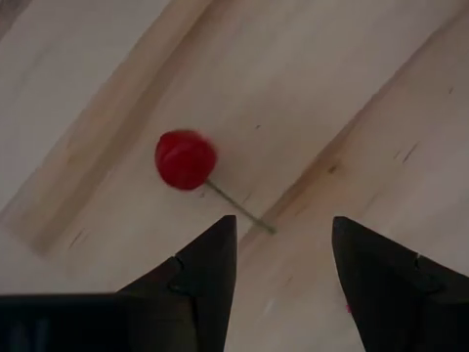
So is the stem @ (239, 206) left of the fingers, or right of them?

Left, as far as I can tell.

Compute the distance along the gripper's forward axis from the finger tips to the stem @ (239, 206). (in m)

About 0.040 m, forward only.

